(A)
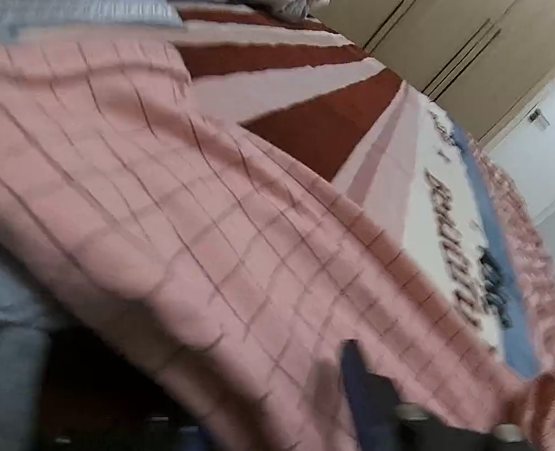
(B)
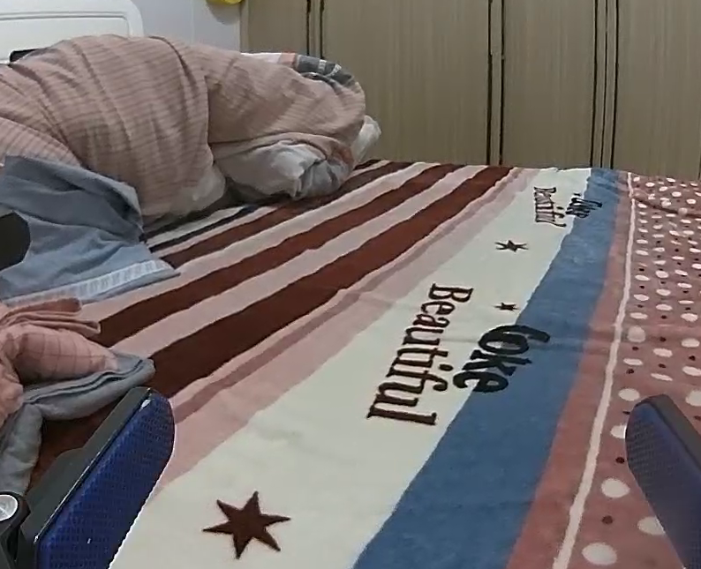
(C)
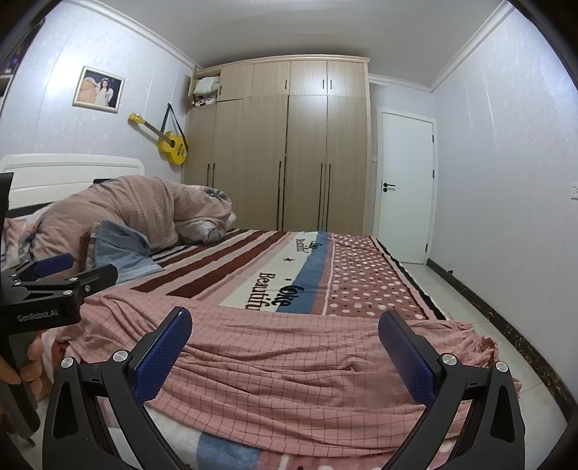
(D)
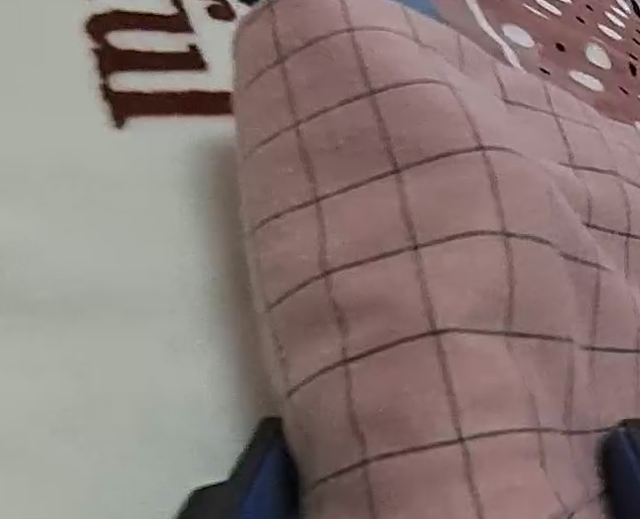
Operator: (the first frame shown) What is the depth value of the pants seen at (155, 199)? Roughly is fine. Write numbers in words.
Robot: ninety-one millimetres
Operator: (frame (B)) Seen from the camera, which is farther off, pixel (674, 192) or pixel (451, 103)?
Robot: pixel (451, 103)
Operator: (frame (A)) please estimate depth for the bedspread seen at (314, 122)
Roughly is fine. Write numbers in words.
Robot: three hundred eighteen millimetres
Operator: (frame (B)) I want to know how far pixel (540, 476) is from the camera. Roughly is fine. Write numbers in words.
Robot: three hundred thirty-one millimetres
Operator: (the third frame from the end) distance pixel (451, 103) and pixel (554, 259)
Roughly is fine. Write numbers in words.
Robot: one thousand five hundred eighty-one millimetres
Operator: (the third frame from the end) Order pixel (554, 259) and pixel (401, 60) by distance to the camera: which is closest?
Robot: pixel (554, 259)
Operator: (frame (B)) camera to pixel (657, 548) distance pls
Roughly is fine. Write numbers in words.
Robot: two hundred fifty-one millimetres
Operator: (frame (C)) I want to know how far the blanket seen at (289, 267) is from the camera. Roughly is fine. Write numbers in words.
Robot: eight hundred seventeen millimetres
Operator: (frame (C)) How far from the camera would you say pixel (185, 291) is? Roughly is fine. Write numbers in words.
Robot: five hundred fifty-nine millimetres
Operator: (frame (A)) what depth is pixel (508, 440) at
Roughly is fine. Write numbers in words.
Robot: fifty-six millimetres
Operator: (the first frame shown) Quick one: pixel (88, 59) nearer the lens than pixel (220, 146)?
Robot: yes
